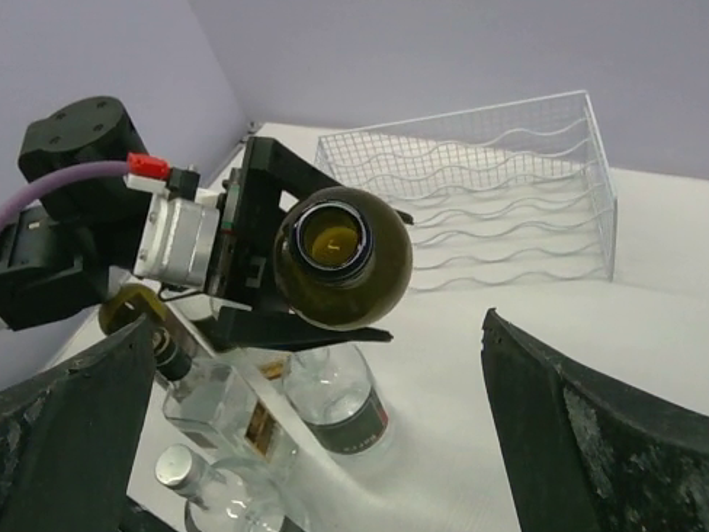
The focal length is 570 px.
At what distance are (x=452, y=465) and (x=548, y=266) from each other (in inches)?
11.53

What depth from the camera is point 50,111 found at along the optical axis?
2.812 ft

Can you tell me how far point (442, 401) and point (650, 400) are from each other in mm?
613

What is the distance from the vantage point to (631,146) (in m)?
0.809

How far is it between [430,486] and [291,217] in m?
0.444

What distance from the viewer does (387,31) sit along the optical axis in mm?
861

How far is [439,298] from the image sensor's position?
77.7cm

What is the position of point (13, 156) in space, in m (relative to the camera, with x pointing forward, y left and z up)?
(0.826, 0.507, 0.163)

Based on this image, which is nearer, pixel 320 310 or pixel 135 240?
pixel 320 310

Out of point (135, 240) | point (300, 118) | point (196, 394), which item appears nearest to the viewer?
point (135, 240)

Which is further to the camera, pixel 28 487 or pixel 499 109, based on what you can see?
pixel 499 109

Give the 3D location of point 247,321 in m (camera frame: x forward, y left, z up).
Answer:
(0.340, 0.064, -0.033)

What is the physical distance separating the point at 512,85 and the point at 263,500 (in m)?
0.648

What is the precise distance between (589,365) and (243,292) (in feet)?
1.524

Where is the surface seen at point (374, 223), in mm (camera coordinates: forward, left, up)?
(287, -10, 22)

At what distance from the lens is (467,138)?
94.0cm

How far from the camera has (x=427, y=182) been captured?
0.917 m

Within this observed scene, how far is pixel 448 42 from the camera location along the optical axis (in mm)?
825

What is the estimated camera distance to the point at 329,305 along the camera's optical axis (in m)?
0.290

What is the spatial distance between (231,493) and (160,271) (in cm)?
28.4

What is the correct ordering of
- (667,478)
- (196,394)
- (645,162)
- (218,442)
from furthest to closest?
(645,162), (218,442), (196,394), (667,478)

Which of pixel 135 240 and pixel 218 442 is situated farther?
pixel 218 442

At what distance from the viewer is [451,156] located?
94.5cm
